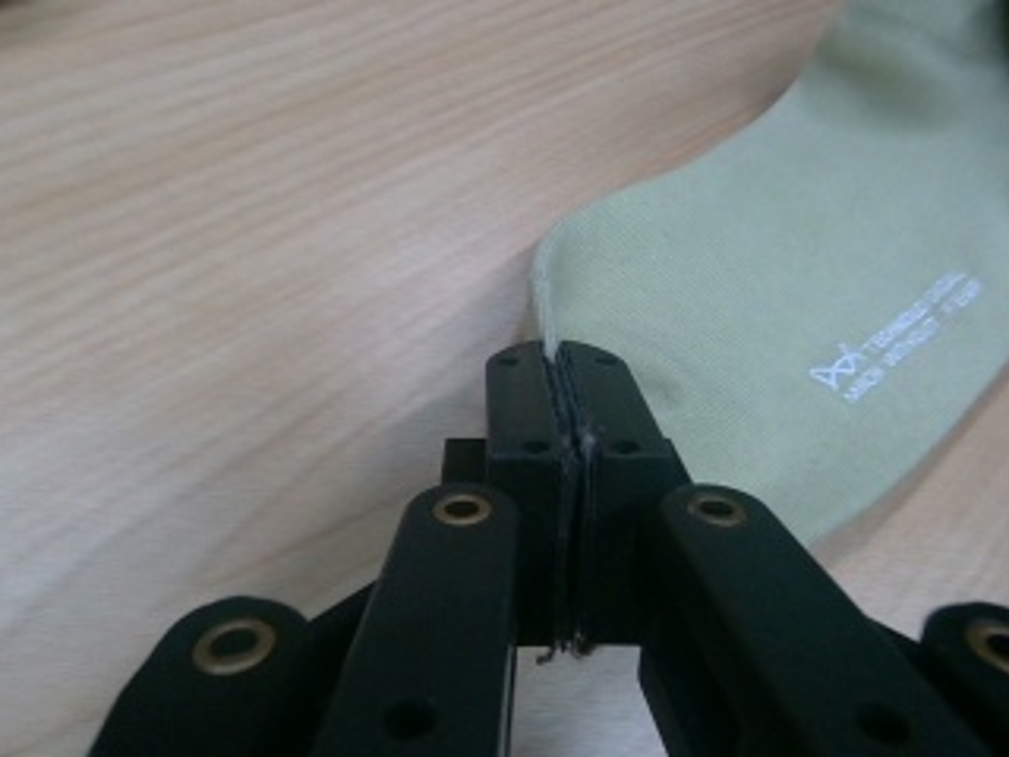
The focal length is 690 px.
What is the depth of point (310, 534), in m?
0.106
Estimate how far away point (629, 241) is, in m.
0.137
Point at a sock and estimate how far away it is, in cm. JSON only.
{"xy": [796, 269], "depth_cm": 14.3}
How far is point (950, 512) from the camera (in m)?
0.130
